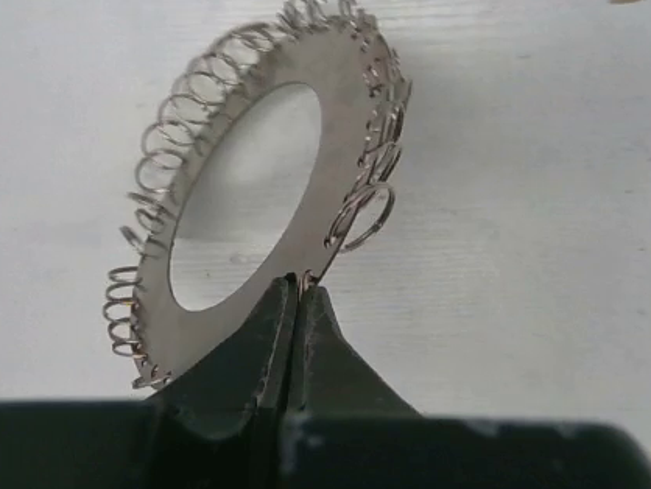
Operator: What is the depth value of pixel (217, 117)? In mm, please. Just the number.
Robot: 266
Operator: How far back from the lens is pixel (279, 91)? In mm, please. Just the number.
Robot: 260
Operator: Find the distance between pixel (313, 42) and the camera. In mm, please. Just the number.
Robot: 242
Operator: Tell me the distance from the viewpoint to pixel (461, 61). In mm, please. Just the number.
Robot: 249
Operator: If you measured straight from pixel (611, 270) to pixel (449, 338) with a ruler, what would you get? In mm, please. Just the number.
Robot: 77
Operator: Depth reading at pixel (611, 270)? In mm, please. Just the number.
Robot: 267
